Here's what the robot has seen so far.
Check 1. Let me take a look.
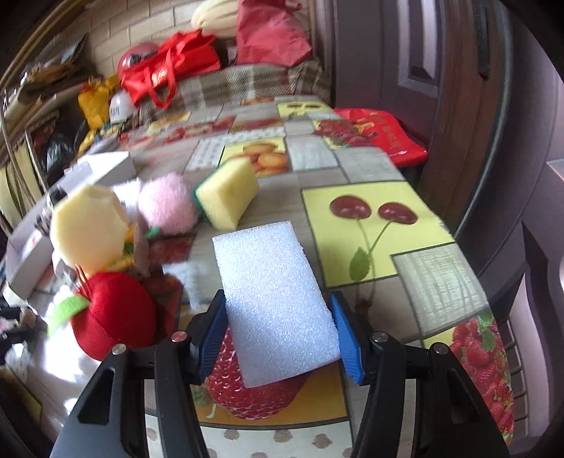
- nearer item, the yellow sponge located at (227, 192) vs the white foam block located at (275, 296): the white foam block
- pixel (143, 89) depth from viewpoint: 54.4 cm
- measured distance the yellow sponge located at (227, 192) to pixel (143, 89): 78.9 cm
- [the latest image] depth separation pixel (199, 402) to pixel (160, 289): 5.5 cm
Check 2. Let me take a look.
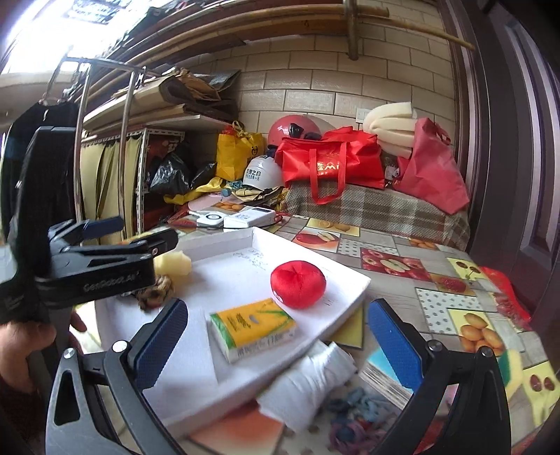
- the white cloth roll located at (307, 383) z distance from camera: 13.3 cm
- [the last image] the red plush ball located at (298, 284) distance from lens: 24.4 cm
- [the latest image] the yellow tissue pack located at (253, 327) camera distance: 18.5 cm
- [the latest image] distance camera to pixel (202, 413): 9.7 cm
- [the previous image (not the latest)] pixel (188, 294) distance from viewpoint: 14.5 cm
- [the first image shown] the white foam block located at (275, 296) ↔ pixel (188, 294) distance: 7.8 cm
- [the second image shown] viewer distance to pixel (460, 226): 56.1 cm
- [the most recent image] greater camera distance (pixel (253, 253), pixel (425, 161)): pixel (425, 161)
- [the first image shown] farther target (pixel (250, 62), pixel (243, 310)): pixel (250, 62)
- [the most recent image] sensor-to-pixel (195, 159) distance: 119.4 cm
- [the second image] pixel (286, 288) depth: 24.6 cm
